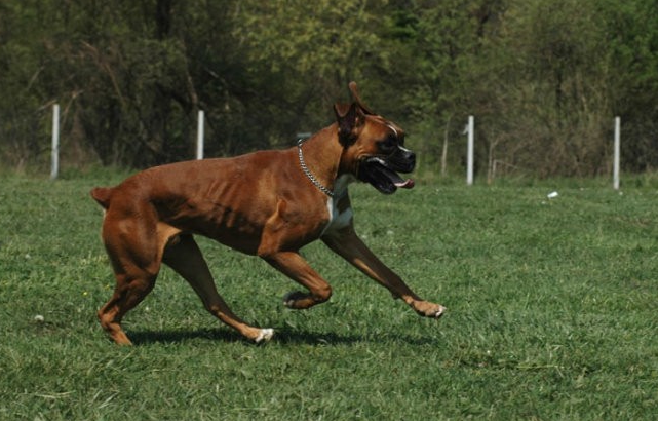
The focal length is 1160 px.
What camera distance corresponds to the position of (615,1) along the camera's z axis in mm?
31321

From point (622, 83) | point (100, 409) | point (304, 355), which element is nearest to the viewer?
point (100, 409)

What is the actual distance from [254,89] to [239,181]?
28108 mm

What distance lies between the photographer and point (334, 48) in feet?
122

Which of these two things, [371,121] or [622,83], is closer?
[371,121]

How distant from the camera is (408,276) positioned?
969 centimetres

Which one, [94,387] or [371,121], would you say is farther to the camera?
[371,121]

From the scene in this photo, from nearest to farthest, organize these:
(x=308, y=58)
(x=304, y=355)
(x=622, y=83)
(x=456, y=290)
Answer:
(x=304, y=355), (x=456, y=290), (x=622, y=83), (x=308, y=58)

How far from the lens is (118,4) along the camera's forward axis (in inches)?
1247

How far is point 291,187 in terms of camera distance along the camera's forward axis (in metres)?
6.61

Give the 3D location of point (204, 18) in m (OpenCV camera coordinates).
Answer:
(-3.57, -5.51, 33.38)

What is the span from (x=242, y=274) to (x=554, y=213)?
7.44 m

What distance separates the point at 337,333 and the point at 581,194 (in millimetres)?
14309

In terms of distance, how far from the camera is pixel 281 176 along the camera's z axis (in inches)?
263

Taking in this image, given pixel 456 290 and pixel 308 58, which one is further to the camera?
pixel 308 58

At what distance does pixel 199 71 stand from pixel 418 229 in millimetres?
20725

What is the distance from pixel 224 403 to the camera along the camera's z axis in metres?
5.27

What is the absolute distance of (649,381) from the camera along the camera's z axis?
5762 millimetres

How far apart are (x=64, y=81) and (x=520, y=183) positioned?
12677 millimetres

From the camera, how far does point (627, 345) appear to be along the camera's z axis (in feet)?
21.6

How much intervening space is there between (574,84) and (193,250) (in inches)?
923

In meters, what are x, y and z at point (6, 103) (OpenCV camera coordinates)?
(-8.63, -2.87, 31.05)

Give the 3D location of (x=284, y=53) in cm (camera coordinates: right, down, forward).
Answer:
(-137, -485, 3597)
